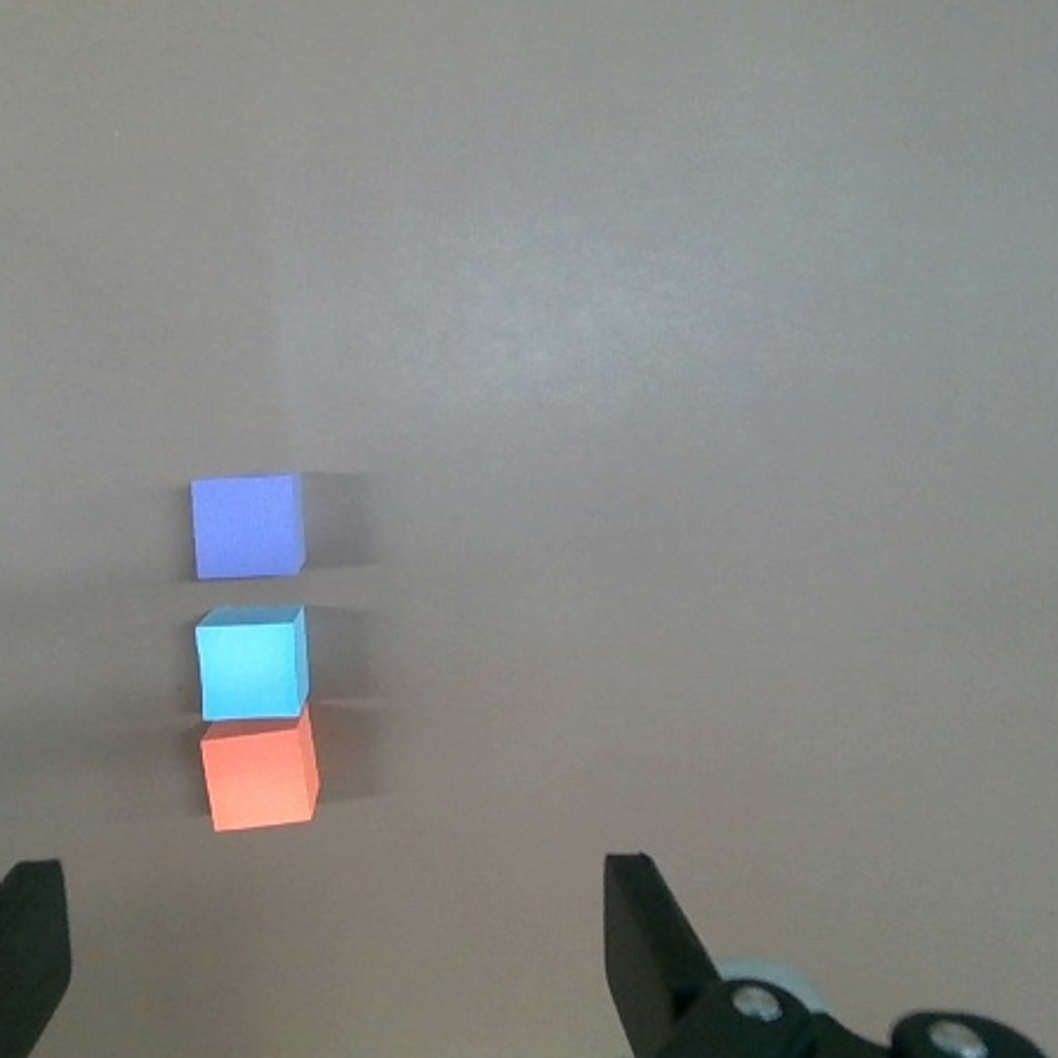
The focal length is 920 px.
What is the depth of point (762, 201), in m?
0.576
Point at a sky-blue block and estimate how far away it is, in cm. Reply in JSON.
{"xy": [253, 649], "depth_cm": 55.5}
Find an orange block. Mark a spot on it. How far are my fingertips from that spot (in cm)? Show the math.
Where the fingertips would meet: pixel (336, 873), depth ≈ 16.4 cm
Orange block: pixel (262, 759), depth ≈ 56.5 cm
Forward = object depth − fingertip depth = 56.5 − 16.4 = 40.1 cm
Right of the fingertips ≈ -7.2 cm
Down from the fingertips ≈ 7.6 cm
Distance = √(forward² + right² + down²) = √(40.1² + (-7.2)² + 7.6²) = 41.4 cm
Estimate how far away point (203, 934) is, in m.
0.645
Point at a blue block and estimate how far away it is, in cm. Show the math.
Pixel: (246, 519)
Opposite edges: (193, 529), (302, 523)
Size in the image = √((302 − 193)² + (529 − 523)²) = 109 px
Real size ≈ 6.5 cm
Depth = focal length × real size ÷ size in the image = 920 × 6.5 ÷ 109 = 54.9 cm
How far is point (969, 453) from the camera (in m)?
0.596
